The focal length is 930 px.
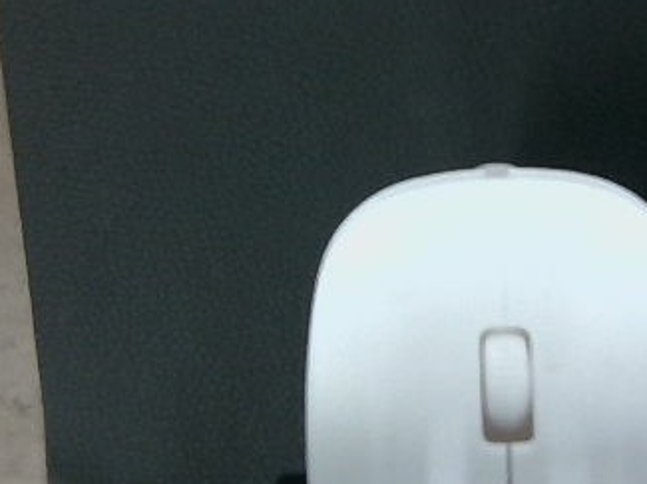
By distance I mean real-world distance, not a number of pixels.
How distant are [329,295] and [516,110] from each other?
2.53 inches

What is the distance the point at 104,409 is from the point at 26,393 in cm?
1.7

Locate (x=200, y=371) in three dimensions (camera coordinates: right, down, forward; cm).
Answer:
(-2.5, 2.6, 19.6)

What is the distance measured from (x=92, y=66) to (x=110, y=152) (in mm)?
17

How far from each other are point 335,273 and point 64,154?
0.082 meters

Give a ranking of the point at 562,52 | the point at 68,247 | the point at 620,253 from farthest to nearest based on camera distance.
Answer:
the point at 68,247 > the point at 562,52 > the point at 620,253

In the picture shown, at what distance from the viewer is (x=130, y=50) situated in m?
0.186

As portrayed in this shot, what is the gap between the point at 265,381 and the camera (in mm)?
194

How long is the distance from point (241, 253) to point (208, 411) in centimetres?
3.4

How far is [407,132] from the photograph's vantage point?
18.0 cm

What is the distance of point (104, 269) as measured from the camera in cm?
19.6

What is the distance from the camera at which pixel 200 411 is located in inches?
7.80

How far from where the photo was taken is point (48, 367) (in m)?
0.202

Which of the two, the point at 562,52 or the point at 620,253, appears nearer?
the point at 620,253

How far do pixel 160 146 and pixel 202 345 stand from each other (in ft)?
0.136

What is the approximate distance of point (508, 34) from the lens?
17.3 cm

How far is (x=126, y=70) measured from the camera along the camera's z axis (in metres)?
0.187

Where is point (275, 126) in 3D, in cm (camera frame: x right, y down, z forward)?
(-0.9, -2.3, 18.4)

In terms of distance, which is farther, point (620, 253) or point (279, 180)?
point (279, 180)

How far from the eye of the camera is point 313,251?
0.188 meters

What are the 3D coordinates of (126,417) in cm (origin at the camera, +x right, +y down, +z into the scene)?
(-4.0, 3.6, 20.1)

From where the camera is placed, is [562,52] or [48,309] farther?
[48,309]

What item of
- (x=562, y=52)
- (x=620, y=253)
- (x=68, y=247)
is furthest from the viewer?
(x=68, y=247)
